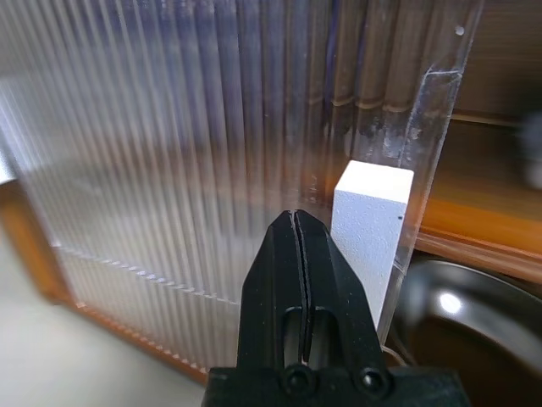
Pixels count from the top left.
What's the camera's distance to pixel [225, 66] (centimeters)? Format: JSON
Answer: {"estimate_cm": 17.7}
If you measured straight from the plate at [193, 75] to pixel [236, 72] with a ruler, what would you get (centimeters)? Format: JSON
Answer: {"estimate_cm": null}
